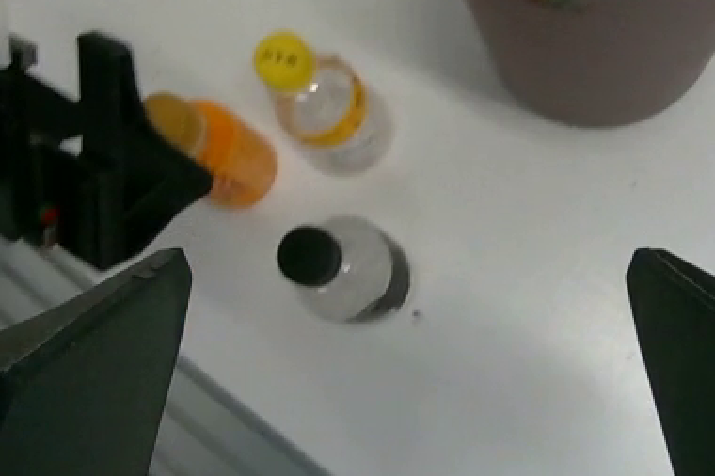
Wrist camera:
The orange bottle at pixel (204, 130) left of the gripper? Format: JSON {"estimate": true}
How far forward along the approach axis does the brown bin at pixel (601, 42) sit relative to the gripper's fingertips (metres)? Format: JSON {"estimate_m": 0.187}
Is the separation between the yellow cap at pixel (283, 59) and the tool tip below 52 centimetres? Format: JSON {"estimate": true}
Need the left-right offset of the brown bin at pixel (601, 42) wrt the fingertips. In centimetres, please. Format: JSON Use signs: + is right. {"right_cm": 9.1}
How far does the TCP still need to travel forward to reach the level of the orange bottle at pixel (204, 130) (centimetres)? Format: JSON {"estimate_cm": 23.4}
